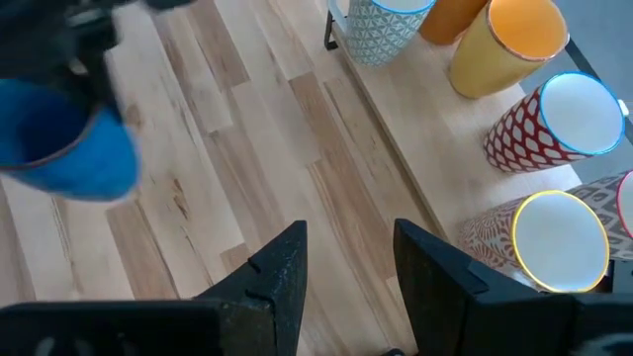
Prompt: From the tips of the fingers, how far forward along the approach axis is the blue-rimmed mug at pixel (381, 24)? Use a full sentence.
Response: Projected onto the approach axis, the distance from the fingertips to the blue-rimmed mug at pixel (381, 24) comes to 25.3 centimeters.

Prompt: As viewed from the wrist camera, by how much is the blue-rimmed mug at pixel (381, 24) above or below the gripper's line? Use a full sentence.
Response: In the wrist camera image, the vertical offset of the blue-rimmed mug at pixel (381, 24) from the gripper's pointing line is 8.8 centimeters up.

Prompt: Is the blue mug at pixel (69, 154) beyond where the jaws end up after a 20 centimeters advance along their pointing direction? Return a boolean.
Response: false

Prompt: How far is the red-patterned mug at pixel (561, 128) beyond where the jaws currently end, along the gripper axis? Use a full sentence.
Response: To be level with the red-patterned mug at pixel (561, 128), the gripper must still advance 18.8 centimeters.

Prompt: How far must I push the gripper forward so the fingertips line up with the yellow-rimmed white mug at pixel (537, 237)? Use a full sentence.
Response: Measured along the approach axis, the fingertips are short of the yellow-rimmed white mug at pixel (537, 237) by 12.7 centimeters.

Prompt: In the image from the wrist camera, what shift lines the gripper up on the yellow-rimmed white mug at pixel (537, 237)? Use a full sentence.
Response: Relative to where the gripper currently aims, the yellow-rimmed white mug at pixel (537, 237) lies 16.2 centimeters to the right and 7.9 centimeters down.

Prompt: Sideways adjustment for the blue-rimmed mug at pixel (381, 24)? Use a full sentence.
Response: The lateral shift required before the jaws line up with the blue-rimmed mug at pixel (381, 24) is 4.7 centimeters to the right.

